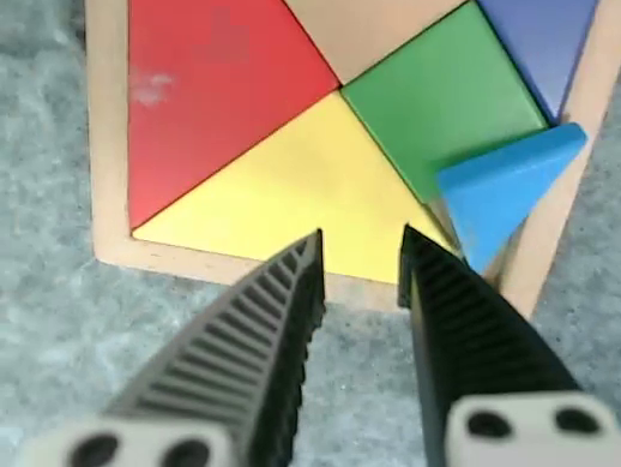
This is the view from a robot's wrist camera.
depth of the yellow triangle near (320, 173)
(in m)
0.136 meters
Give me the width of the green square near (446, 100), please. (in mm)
34 millimeters
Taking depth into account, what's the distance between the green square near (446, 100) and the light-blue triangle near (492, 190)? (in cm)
2.3 centimeters
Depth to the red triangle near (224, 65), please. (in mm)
124 millimeters
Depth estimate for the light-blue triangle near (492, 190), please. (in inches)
4.9 inches
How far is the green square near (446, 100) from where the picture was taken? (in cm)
12.2 centimeters
